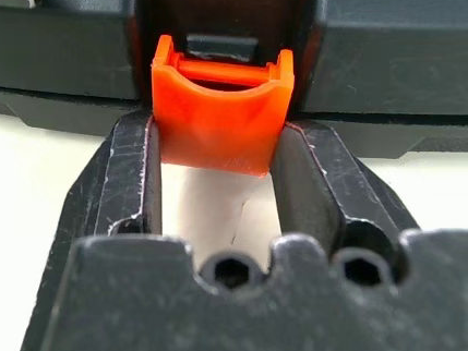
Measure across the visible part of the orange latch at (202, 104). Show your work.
Actual span ≈ 2.6 cm
Opposite edges: (153, 98), (285, 114)
Span in the image = √((285 − 153)² + (114 − 98)²) = 133 px
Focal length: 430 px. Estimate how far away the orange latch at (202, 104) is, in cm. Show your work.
Distance = focal length × actual span ÷ span in the image = 430 × 2.6 ÷ 133 = 8.4 cm
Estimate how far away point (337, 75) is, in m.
0.083
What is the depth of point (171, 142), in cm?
9.6
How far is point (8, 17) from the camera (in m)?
0.083
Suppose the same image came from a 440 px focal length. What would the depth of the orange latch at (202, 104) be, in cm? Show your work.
Distance = focal length × actual span ÷ span in the image = 440 × 2.6 ÷ 133 = 8.6 cm
